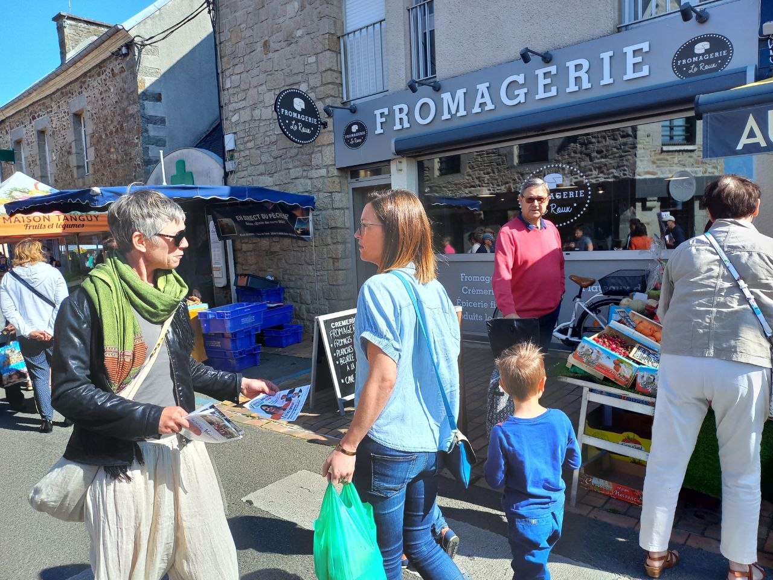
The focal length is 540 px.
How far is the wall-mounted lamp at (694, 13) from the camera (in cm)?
530.5
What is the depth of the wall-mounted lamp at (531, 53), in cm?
642.2
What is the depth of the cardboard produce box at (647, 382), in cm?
302.5
